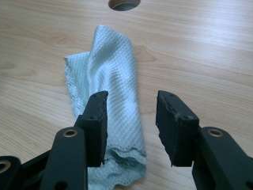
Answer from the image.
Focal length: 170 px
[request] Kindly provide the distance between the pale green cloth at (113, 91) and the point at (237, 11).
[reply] about 19.7 centimeters
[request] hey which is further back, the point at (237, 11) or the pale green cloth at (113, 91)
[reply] the point at (237, 11)
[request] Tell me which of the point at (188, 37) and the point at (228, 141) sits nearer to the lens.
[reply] the point at (228, 141)
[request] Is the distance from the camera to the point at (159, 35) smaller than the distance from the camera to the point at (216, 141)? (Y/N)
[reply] N
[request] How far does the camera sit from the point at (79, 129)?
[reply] about 6.8 centimeters
